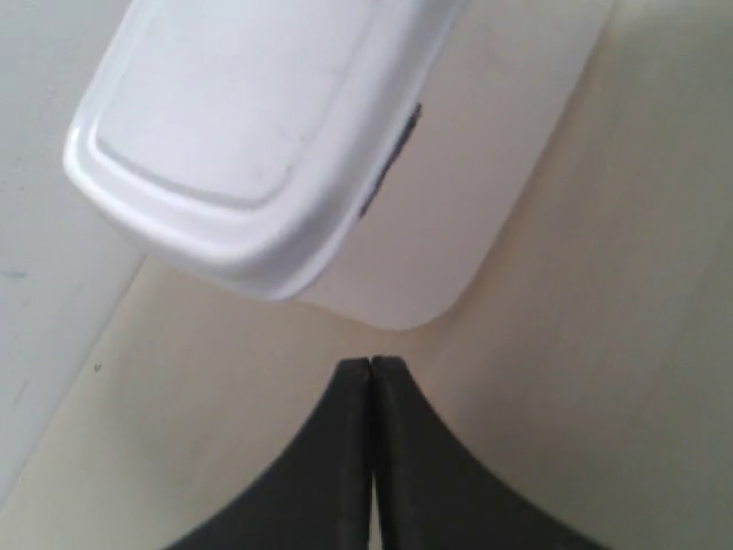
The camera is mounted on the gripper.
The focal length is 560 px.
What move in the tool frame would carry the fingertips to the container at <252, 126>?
left 0.027 meters, up 0.053 meters, forward 0.027 meters

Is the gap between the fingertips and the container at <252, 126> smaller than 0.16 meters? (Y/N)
Y

